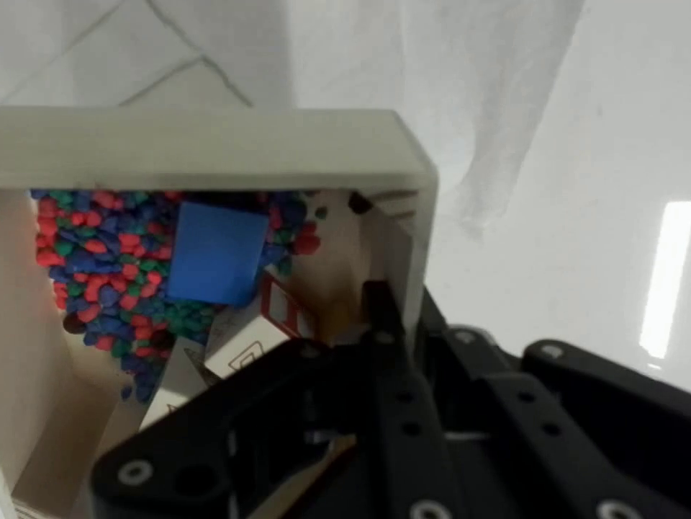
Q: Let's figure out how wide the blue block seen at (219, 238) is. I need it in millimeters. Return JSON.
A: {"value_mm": 33}
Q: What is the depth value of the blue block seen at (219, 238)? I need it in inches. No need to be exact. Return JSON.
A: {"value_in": 8}
